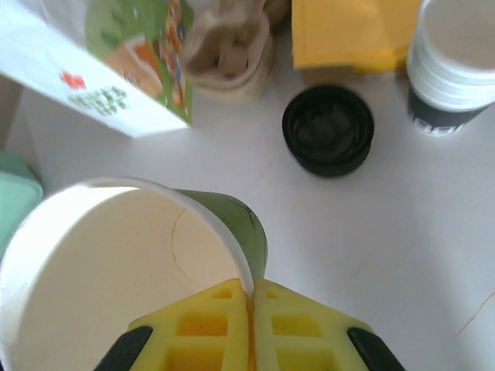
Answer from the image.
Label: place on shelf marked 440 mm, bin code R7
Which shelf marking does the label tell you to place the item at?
The label says to place it on the shelf marked 440 mm.
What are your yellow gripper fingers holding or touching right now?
They are at the rim of a large white-lined cup and appear to be gripping it.
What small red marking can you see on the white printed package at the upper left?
A small red heart-like shape
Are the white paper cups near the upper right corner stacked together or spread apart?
They are stacked together, one inside another.
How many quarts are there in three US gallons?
12 quarts
